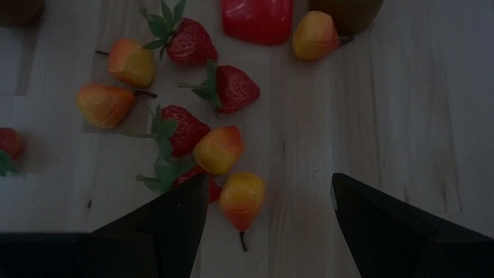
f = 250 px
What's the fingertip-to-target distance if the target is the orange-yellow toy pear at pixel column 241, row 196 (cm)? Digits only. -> 4.1
